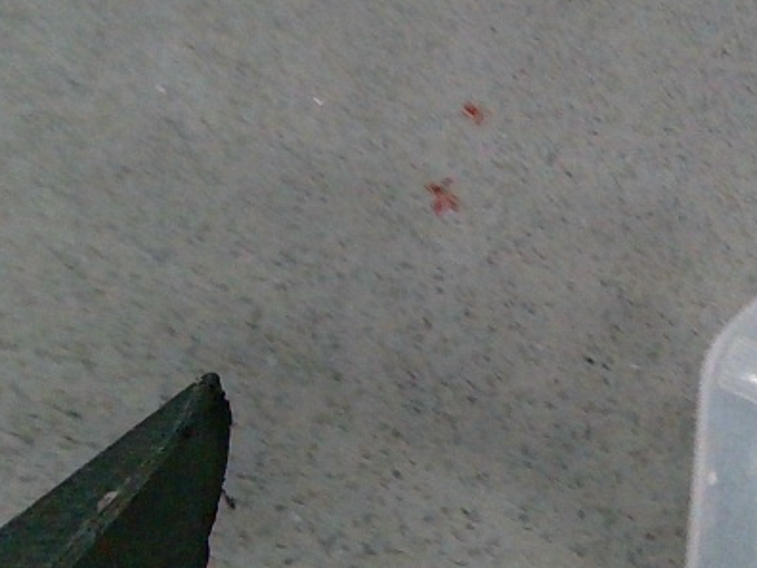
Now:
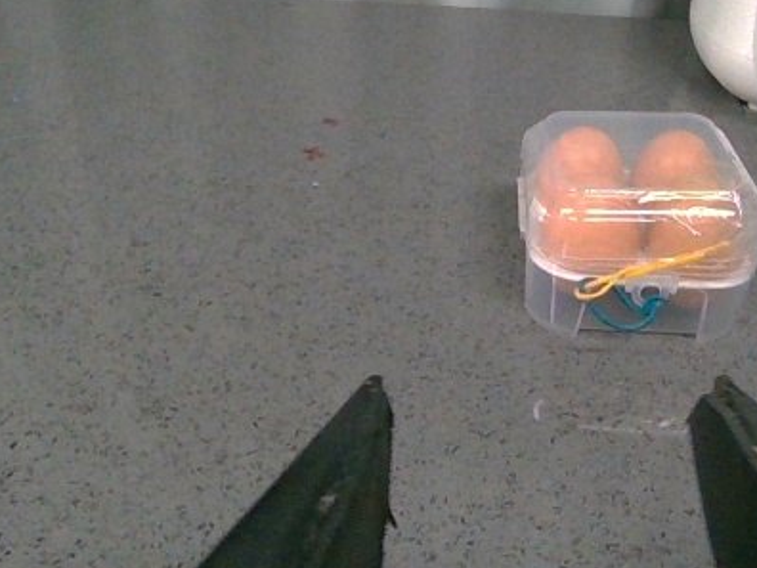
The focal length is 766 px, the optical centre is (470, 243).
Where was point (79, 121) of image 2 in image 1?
[112, 75]
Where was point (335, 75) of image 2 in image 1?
out of view
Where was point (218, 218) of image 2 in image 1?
[287, 361]
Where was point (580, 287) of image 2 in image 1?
out of view
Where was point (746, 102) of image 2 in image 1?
out of view
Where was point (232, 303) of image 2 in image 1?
out of view
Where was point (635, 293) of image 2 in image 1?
out of view
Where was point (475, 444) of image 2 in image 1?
out of view
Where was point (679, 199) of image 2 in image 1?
out of view
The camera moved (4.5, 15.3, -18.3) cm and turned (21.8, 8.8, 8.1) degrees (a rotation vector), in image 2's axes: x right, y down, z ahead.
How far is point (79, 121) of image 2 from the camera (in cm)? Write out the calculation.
In image 1: (112, 75)
Lens distortion: small
Without the rotation = (112, 75) rotated by (-21.8, -8.8, -8.1) degrees = (-46, 434)
Shift in y = 434 - 121 = 313 px
Pixels from centre = 434 - 243 = 191 px
Depth = (focal length * move down - pixels from centre * move ahead) / shift = (766 * 15.3 - 191 * (-18.3)) / 313 = (11719.8 - (-3495.3)) / 313 = 15215.1 / 313 = 48.6 cm
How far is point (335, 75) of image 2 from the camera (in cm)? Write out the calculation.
In image 1: out of view, so can't triangulate
Estimated depth ~ 57.7 cm
